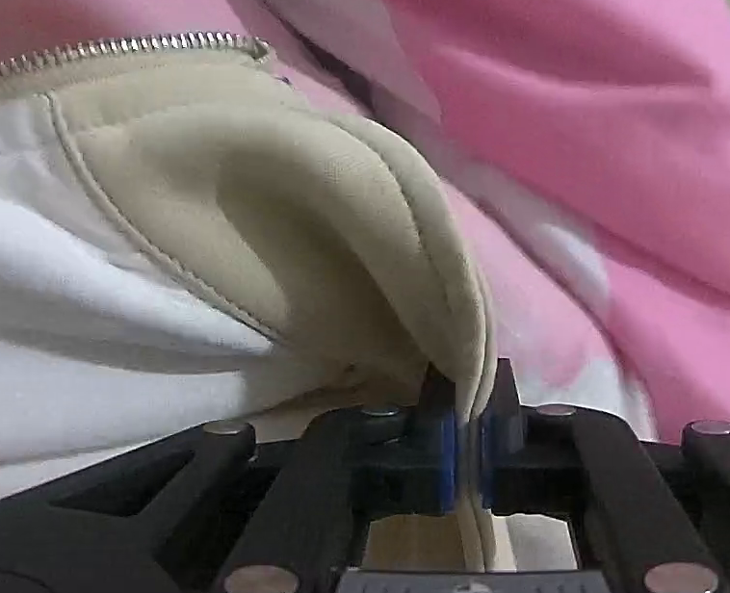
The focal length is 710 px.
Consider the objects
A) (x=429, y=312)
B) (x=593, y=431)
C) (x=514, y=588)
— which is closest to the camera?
(x=514, y=588)

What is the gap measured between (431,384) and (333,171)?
36mm

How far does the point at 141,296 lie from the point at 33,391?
2.8cm

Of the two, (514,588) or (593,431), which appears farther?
(593,431)

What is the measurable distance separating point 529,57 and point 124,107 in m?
0.160

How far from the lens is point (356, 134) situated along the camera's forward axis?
11.3 cm

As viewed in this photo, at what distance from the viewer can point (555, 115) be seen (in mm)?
228

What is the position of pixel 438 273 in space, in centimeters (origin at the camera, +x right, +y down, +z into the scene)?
(1.1, -0.3, 11.1)

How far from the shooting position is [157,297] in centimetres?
11.5

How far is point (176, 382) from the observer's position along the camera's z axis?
12.5cm

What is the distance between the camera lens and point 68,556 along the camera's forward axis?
6.6cm

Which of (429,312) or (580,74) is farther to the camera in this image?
(580,74)

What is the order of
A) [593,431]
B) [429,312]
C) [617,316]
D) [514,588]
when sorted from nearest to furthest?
[514,588] → [593,431] → [429,312] → [617,316]

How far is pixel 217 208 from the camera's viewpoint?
0.116m

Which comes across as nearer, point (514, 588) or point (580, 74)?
point (514, 588)

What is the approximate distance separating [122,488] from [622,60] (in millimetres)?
214

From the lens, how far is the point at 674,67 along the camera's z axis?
0.229 metres

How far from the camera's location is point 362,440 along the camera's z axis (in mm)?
98

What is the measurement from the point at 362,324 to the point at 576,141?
0.138 meters

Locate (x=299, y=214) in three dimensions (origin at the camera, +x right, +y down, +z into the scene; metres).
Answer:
(-0.011, -0.013, 0.115)

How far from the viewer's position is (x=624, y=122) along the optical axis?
0.748ft

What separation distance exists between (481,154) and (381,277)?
13.7 centimetres

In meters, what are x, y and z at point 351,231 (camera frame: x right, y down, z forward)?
(-0.002, -0.010, 0.112)
